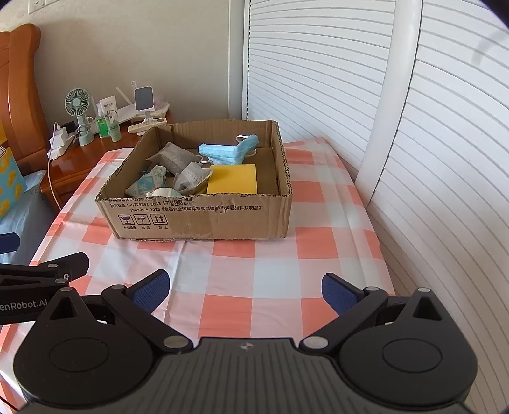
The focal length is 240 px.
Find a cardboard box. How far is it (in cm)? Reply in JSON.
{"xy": [262, 214], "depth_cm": 28.3}
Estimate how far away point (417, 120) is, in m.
0.263
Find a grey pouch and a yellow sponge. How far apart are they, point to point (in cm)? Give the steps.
Grey pouch: pixel (172, 157), depth ≈ 39.2 cm
Yellow sponge: pixel (228, 178), depth ≈ 33.6 cm
Difference in the image plane ≈ 11.6 cm
Depth difference = 39.2 − 33.6 = 5.6 cm
Distance = √(difference in the image plane² + depth difference²) = √(11.6² + 5.6²) = 12.9 cm
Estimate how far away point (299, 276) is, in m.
0.281
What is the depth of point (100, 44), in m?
0.600
